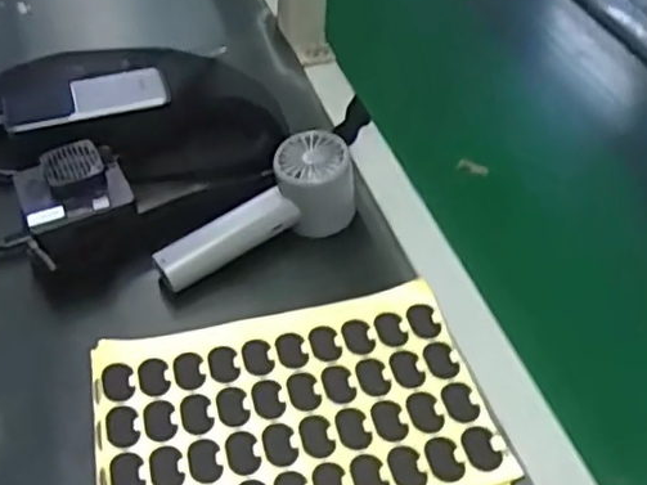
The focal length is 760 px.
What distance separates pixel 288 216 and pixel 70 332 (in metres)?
0.174

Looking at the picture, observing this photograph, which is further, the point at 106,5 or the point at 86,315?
the point at 106,5

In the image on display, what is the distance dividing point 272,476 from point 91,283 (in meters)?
0.207

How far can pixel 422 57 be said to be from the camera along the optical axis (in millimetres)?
1250

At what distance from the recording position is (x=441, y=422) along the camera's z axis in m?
0.445

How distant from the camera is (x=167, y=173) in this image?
0.628m

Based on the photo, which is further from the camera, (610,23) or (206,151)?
(610,23)

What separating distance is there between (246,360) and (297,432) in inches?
2.51

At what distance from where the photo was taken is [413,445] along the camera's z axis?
0.436 m

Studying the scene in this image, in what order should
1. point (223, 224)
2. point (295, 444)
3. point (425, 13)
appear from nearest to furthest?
1. point (295, 444)
2. point (223, 224)
3. point (425, 13)

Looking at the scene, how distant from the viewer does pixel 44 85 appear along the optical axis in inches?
24.99

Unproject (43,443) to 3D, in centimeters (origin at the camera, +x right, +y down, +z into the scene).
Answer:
(-17.7, 12.6, 46.7)

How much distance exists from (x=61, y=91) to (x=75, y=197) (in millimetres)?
110

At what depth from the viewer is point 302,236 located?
56.7 cm

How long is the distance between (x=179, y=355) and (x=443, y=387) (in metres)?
0.167

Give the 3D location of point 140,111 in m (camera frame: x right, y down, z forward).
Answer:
(-0.147, -0.104, 0.613)

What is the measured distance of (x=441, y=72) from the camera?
49.57 inches

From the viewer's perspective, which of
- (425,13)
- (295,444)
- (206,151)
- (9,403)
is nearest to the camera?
(295,444)

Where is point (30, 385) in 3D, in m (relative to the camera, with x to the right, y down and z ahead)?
(-0.193, 0.094, 0.489)

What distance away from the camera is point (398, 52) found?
1.242 meters

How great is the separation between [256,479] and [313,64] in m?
0.444

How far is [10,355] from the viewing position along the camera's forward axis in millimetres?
505

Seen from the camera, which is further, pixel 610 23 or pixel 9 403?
pixel 610 23
